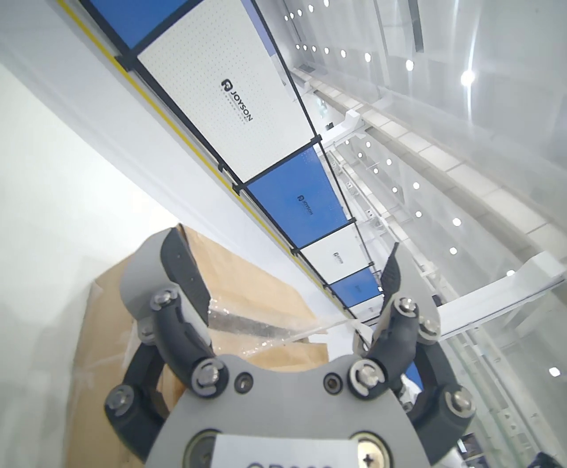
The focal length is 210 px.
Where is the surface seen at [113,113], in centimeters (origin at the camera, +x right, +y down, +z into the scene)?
(-115.7, -79.4, 131.4)

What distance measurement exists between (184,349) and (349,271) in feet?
14.344

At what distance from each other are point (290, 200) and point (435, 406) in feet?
9.227

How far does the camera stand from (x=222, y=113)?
6.547ft

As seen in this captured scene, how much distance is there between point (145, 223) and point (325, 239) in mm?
3193

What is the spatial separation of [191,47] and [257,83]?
0.586 metres

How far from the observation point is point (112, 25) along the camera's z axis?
142.4 centimetres

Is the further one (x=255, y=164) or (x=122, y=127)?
(x=255, y=164)

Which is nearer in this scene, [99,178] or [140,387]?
[140,387]

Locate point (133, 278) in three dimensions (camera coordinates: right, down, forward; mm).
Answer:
(-63, 18, 83)

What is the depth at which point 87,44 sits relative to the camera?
130.7 centimetres

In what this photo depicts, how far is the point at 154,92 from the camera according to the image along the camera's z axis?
6.025 feet

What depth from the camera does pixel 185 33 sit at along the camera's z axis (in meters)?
1.546

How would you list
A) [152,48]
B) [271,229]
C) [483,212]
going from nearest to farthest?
1. [152,48]
2. [271,229]
3. [483,212]

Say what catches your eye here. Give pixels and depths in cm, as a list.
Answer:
- box (247, 300): 25.0 cm

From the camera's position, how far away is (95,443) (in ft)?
0.486

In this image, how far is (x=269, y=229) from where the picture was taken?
304.9 cm

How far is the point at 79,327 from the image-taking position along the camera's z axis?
231 mm
